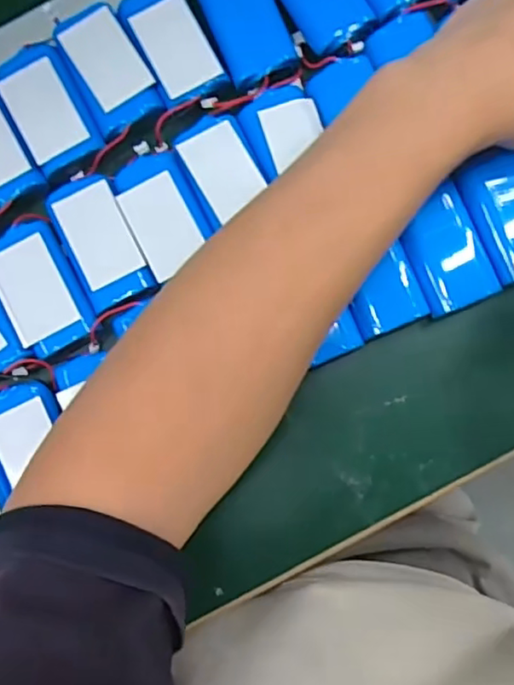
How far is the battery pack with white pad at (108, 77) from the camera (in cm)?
31.3
